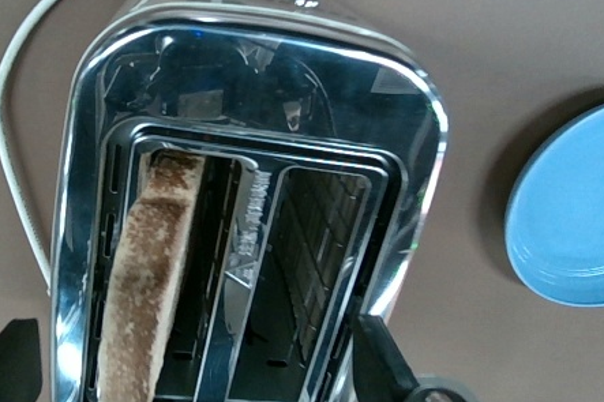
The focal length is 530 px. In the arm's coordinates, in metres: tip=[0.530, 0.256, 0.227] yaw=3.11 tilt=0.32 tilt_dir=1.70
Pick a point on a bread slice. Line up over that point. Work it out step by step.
Bread slice: pixel (154, 237)
Spot straight below the gripper: (199, 221)
Error right in the image: about -0.015 m
Error up in the image: about 0.018 m (as if seen from straight overhead; perspective puts the point's pixel below the landing spot)
Image right, in the arm's axes = (cos(yaw), sin(yaw)) = (cos(3.11), sin(3.11)) = (-1.000, 0.032)
Image up, in the arm's axes = (-sin(yaw), cos(yaw)) = (-0.032, -1.000)
Move = error right * image right + error up * image up = -0.015 * (-1.000, 0.032) + 0.018 * (-0.032, -1.000) = (0.014, -0.018) m
Target = tip + move = (0.530, 0.256) + (0.014, -0.018) = (0.544, 0.238) m
Length of the move = sqrt(0.014^2 + (-0.018)^2) = 0.023 m
Lined up before moving (within 0.02 m)? 0.023 >= 0.02, so no
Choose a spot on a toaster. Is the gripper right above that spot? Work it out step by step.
Toaster: pixel (312, 115)
Spot straight below the gripper: (199, 221)
Error right in the image: about 0.045 m
Error up in the image: about 0.047 m
Image right, in the arm's axes = (cos(yaw), sin(yaw)) = (cos(3.11), sin(3.11)) = (-1.000, 0.032)
Image up, in the arm's axes = (-sin(yaw), cos(yaw)) = (-0.032, -1.000)
Move = error right * image right + error up * image up = 0.045 * (-1.000, 0.032) + 0.047 * (-0.032, -1.000) = (-0.047, -0.046) m
Target = tip + move = (0.530, 0.256) + (-0.047, -0.046) = (0.483, 0.210) m
Length of the move = sqrt((-0.047)^2 + (-0.046)^2) = 0.066 m
Lined up (within 0.02 m)? 0.066 >= 0.02, so no
